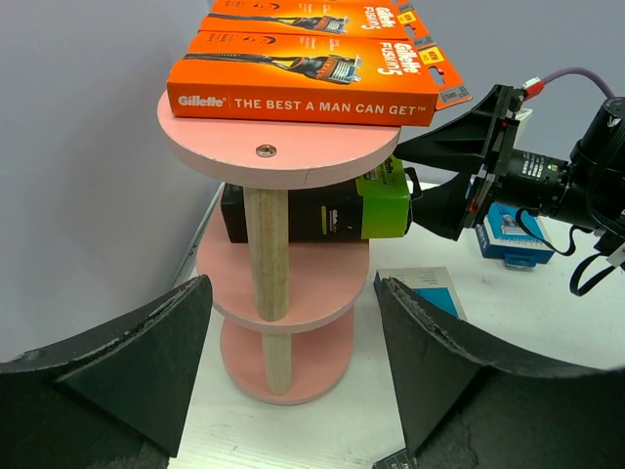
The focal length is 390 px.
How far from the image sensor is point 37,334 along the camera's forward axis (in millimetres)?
361

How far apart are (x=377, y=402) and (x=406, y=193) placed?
0.911 feet

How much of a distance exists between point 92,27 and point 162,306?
0.396 metres

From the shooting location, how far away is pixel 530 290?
624 mm

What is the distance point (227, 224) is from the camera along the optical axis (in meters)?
0.394

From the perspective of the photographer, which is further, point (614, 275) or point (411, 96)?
point (614, 275)

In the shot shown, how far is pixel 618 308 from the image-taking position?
604 millimetres

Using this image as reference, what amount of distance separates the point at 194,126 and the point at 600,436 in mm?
252

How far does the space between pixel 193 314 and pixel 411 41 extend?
0.970ft

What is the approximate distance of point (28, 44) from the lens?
1.018ft

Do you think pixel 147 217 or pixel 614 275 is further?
pixel 614 275

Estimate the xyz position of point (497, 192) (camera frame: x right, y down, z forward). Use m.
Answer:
(0.175, -0.043, 0.357)

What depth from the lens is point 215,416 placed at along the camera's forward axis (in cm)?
46.7

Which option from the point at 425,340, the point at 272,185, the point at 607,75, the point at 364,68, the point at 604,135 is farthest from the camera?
the point at 607,75

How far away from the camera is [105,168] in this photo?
16.95 inches

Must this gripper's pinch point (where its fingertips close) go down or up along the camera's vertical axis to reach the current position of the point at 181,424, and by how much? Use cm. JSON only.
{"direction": "down", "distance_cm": 3.9}

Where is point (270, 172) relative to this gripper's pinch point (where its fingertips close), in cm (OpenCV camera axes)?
(-1.8, -5.5, 7.3)

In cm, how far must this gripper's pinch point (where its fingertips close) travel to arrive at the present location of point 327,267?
24.1

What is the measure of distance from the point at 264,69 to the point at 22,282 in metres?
0.282

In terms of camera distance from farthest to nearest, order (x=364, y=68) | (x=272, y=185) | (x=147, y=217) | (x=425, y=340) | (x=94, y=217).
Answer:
(x=147, y=217) → (x=94, y=217) → (x=364, y=68) → (x=272, y=185) → (x=425, y=340)

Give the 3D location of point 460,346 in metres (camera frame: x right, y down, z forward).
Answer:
(0.032, 0.023, 0.081)

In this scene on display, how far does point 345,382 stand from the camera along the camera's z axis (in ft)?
1.652

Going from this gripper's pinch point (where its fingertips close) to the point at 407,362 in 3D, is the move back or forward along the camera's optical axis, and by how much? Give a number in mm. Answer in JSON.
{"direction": "back", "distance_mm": 38}

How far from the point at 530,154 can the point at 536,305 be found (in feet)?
1.100

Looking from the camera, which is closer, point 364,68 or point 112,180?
point 364,68

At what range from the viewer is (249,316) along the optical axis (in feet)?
1.129

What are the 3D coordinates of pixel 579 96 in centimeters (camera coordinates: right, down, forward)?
(46.6, -24.7, 65.7)
